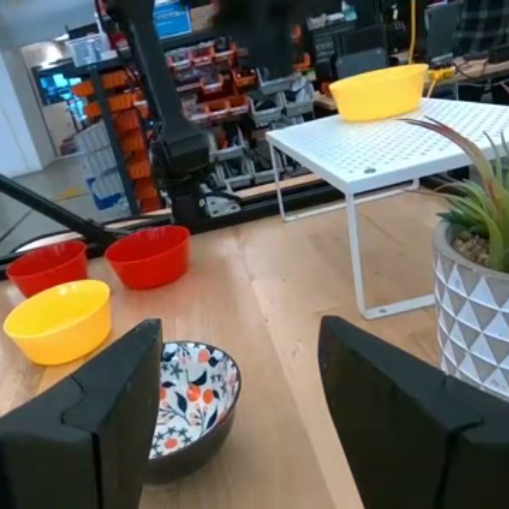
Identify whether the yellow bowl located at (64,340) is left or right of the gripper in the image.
Left
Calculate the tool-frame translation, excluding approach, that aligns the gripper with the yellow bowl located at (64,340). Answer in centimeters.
Left by 14.1 centimeters, then down by 18.4 centimeters
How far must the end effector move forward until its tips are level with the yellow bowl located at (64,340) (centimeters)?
30.7 centimeters
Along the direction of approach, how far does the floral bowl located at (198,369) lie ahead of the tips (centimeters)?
19.7 centimeters
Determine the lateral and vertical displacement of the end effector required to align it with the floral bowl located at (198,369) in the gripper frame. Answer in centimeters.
Left by 0.7 centimeters, then down by 14.4 centimeters
